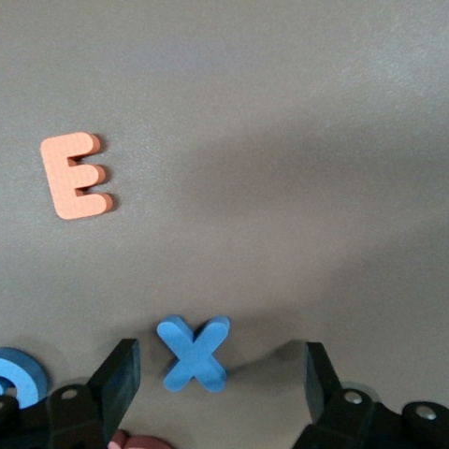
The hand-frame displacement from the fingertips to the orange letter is 57mm to the left, 84mm up and 20mm back.
